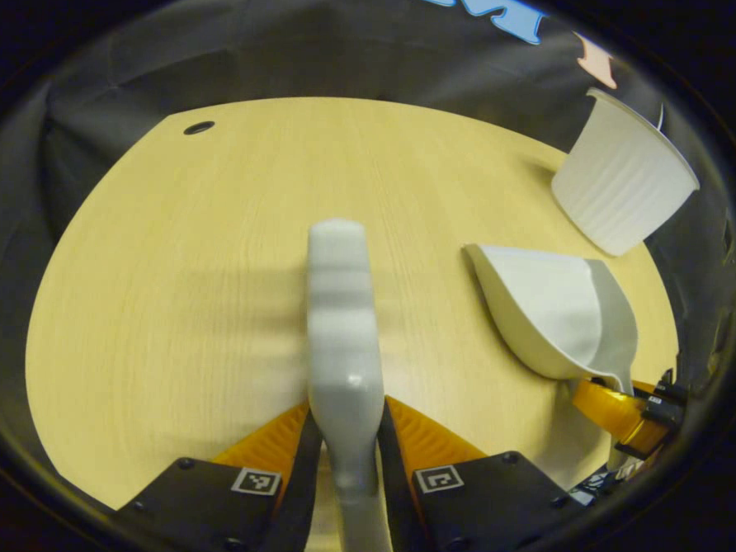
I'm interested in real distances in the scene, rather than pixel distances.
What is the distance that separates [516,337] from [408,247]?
0.431 ft

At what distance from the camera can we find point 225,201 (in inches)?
9.66

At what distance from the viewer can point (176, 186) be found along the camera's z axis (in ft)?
0.843

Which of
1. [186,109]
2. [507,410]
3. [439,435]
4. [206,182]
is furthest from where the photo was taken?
[186,109]

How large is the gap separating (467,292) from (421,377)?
0.313 ft

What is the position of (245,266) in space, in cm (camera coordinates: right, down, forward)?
(-10.4, -1.0, 20.8)

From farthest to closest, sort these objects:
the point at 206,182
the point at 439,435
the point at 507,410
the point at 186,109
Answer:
the point at 186,109
the point at 206,182
the point at 507,410
the point at 439,435

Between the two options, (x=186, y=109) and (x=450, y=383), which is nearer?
(x=450, y=383)

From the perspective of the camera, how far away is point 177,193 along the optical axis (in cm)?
25.0

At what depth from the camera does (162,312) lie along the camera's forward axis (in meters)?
0.177

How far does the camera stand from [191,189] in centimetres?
25.4

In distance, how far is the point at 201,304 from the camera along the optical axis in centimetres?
18.7

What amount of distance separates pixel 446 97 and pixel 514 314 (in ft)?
1.893

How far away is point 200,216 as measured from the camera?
23.3 cm

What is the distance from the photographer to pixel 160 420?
0.405 ft

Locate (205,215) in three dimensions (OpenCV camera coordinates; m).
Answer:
(-0.170, -0.075, 0.234)

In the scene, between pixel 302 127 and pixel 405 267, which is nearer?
pixel 405 267

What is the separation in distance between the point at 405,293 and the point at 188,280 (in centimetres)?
19.2

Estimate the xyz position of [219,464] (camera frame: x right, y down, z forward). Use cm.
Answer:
(-4.9, 7.4, 5.7)

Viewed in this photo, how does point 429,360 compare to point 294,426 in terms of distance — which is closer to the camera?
point 294,426

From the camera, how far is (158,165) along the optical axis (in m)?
0.283

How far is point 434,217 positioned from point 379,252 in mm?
85

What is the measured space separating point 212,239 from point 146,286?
3.41 inches
